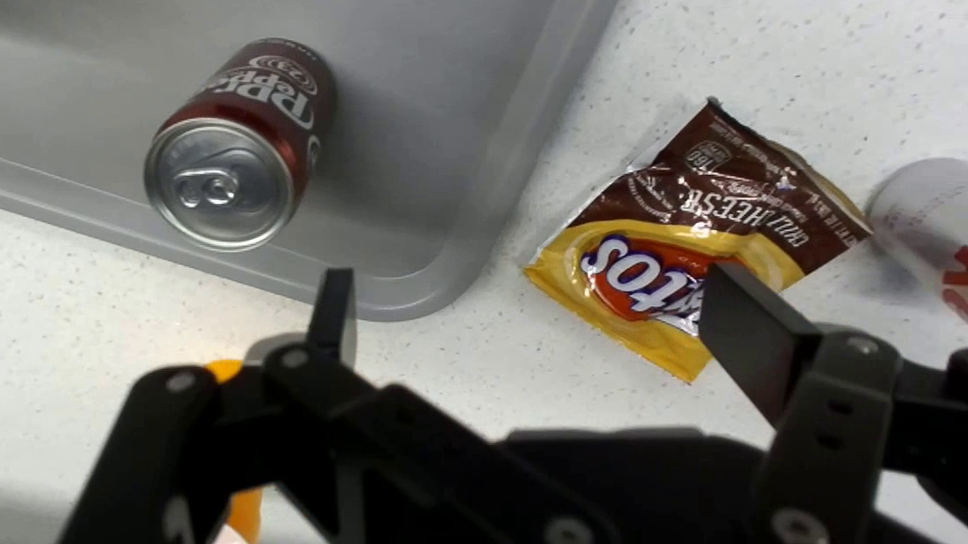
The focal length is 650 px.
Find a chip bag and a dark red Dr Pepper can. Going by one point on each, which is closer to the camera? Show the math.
Chip bag: pixel (726, 202), depth ≈ 31.4 cm
Dark red Dr Pepper can: pixel (238, 142), depth ≈ 22.5 cm
Comparison: 22.5 < 31.4
Answer: dark red Dr Pepper can
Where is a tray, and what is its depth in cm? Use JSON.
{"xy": [14, 73], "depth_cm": 32.5}
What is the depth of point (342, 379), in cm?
10.5
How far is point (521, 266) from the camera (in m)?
0.369
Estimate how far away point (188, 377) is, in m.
0.108
